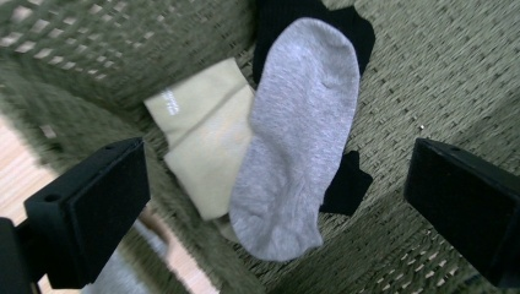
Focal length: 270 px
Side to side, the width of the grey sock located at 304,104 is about six centimetres.
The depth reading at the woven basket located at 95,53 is seventeen centimetres.
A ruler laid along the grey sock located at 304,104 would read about fifteen centimetres.
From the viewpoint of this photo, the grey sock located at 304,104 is eighteen centimetres away.
